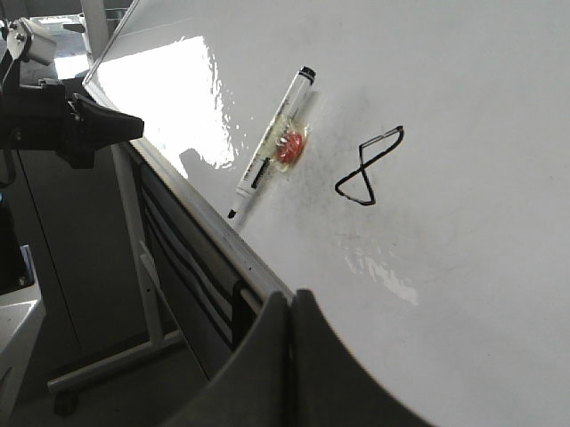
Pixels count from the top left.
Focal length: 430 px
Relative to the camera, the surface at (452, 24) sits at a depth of 0.30 m.
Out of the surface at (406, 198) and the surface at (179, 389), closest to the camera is the surface at (406, 198).
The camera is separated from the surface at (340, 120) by 0.34 m.
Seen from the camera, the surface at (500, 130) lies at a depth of 0.25 m.
